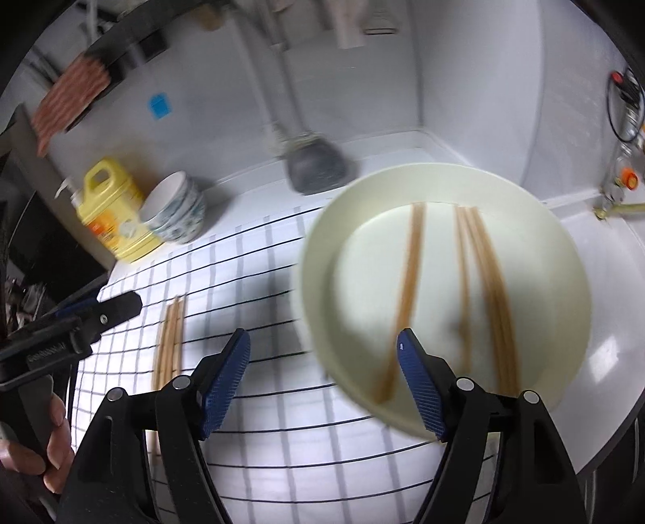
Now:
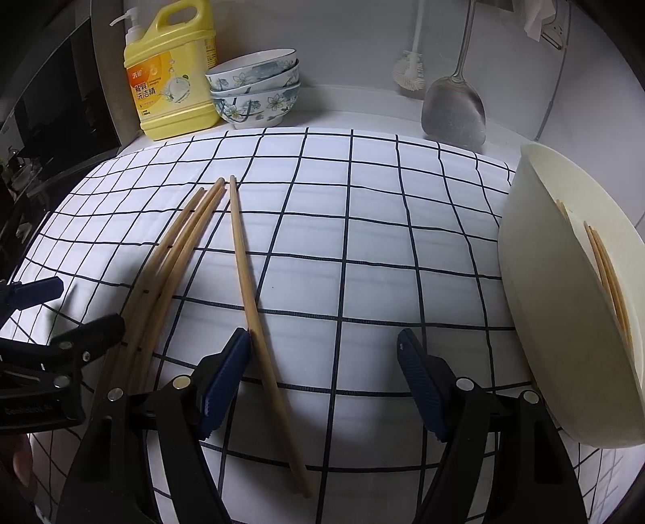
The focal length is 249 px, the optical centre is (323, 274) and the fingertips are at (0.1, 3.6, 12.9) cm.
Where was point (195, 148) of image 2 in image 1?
[156, 272]
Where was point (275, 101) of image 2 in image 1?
[189, 222]
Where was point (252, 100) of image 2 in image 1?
[175, 229]
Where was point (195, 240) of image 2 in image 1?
[175, 338]
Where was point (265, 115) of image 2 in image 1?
[187, 232]
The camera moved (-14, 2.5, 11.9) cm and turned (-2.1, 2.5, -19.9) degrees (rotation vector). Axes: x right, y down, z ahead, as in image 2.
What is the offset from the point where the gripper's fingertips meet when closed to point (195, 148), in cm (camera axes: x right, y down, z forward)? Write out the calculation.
In image 1: (156, 272)
Lens distortion: too large to triangulate
Depth by eye ≈ 23.1 cm
Right of the camera ≈ -14.8 cm
Down from the camera ≈ -14.6 cm
From the fingertips = (right, down, depth) − fingertips = (-14.8, -14.6, 23.1) − (0.1, 3.6, 12.9) = (-14.9, -18.2, 10.2) cm
Between the fingers? no
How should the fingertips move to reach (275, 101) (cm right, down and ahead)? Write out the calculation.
In image 1: (189, 222)
Lens distortion: too large to triangulate
Depth by eye ≈ 23.2 cm
Right of the camera ≈ -5.6 cm
Down from the camera ≈ -20.0 cm
From the fingertips = (right, down, depth) − fingertips = (-5.6, -20.0, 23.2) − (0.1, 3.6, 12.9) = (-5.7, -23.6, 10.3) cm
Between the fingers? no
